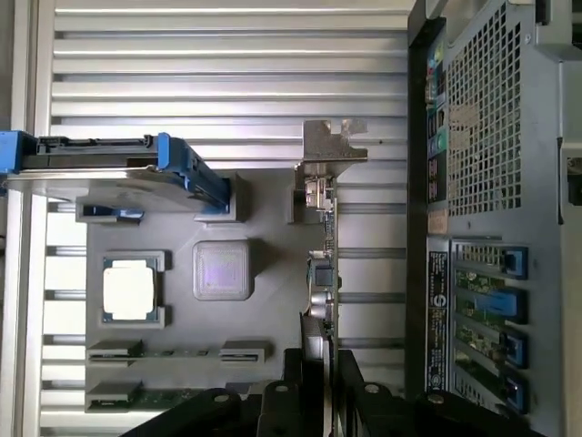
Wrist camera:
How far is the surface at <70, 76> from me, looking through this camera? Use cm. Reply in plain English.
Looking through the camera, the surface at <70, 76> is about 33.2 centimeters away.
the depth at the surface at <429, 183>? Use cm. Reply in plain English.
Measured from the camera, the surface at <429, 183> is 29.5 centimeters away.
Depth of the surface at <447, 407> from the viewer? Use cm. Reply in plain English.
The depth of the surface at <447, 407> is 8.8 centimeters.
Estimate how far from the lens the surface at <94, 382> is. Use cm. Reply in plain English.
The surface at <94, 382> has a depth from the camera of 31.0 centimeters.
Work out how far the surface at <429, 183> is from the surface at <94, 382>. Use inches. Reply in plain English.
Measured point to point, the surface at <429, 183> and the surface at <94, 382> are 13.2 inches apart.
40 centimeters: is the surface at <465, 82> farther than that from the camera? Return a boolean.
false
